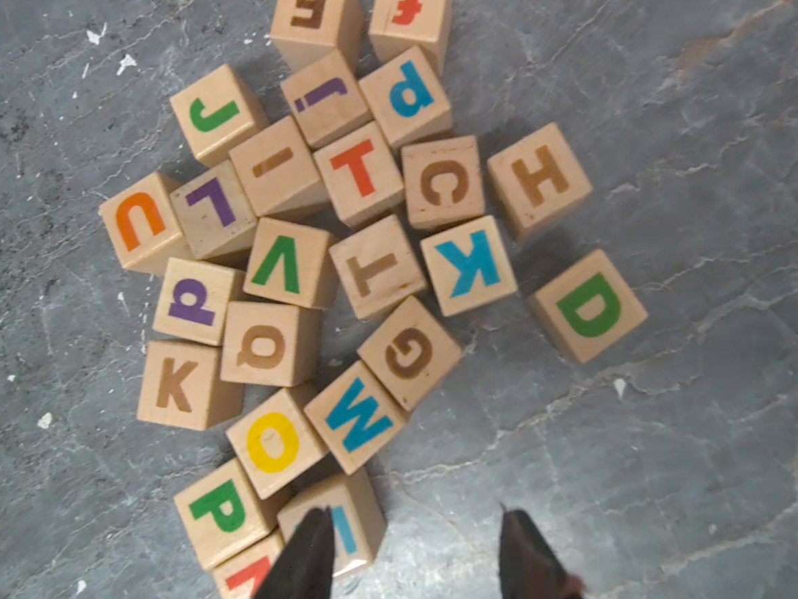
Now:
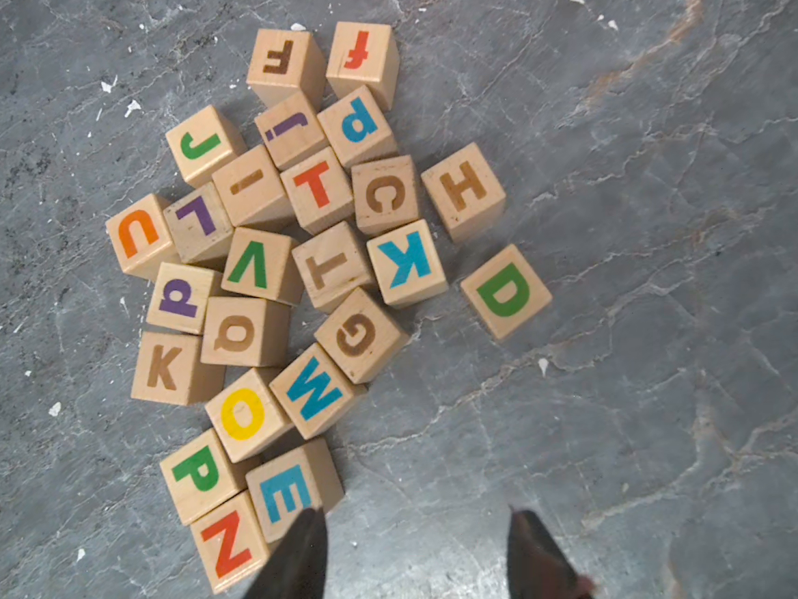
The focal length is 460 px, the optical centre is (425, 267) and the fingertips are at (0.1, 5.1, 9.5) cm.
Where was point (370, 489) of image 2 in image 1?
[416, 522]
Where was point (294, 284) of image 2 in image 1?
[330, 286]
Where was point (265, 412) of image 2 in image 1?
[299, 442]
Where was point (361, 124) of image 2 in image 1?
[414, 94]
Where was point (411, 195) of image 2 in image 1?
[476, 185]
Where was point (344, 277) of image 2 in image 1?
[394, 283]
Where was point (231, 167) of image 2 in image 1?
[252, 143]
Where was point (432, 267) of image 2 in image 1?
[502, 275]
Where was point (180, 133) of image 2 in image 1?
[189, 99]
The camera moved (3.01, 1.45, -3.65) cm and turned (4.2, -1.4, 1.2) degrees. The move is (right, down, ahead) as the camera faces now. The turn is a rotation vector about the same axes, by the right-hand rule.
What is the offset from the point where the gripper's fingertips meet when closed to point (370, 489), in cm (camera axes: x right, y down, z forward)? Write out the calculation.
Match in image 1: (416, 522)
Lens distortion: small
Without the rotation = (416, 522) rotated by (-4.2, 1.4, -1.2) degrees = (433, 568)
Disparity in y = 568 - 489 = 79 px
Pixels from centre = 568 - 267 = 301 px
Depth = (focal length * move down - pixels from centre * move ahead) / disparity = (460 * 1.45 - 301 * (-3.65)) / 79 = (667 - (-1098.65)) / 79 = 1765.65 / 79 = 22.4 cm
Right of the camera ≈ -2.7 cm
Down from the camera ≈ 10.1 cm
Offset = (right, down, depth) - fingertips = (-2.7, 10.1, 22.4) - (0.1, 5.1, 9.5) = (-2.8, 5.0, 12.9) cm
If I closed now, would that point be between the fingertips? no
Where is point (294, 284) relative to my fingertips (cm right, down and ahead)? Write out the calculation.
Match in image 1: (330, 286)
Lens distortion: small
Without the rotation = (330, 286) rotated by (-4.2, 1.4, -1.2) degrees = (342, 322)
Disparity in x = 342 - 294 = 48 px
Pixels from centre = 342 - 425 = -83 px
Depth = (focal length * move right - pixels from centre * move ahead) / disparity = (460 * 3.01 - (-83) * (-3.65)) / 48 = (1384.6 - 302.95) / 48 = 1081.65 / 48 = 22.5 cm
Right of the camera = (x - centre x) * depth / focal length = (294 - 425) * 22.5 / 460 = -6.4 cm
Down from the camera = (y - centre y) * depth / focal length = (284 - 267) * 22.5 / 460 = 0.8 cm
Offset = (right, down, depth) - fingertips = (-6.4, 0.8, 22.5) - (0.1, 5.1, 9.5) = (-6.5, -4.3, 13.0) cm
If I closed now, would that point be between the fingertips? no
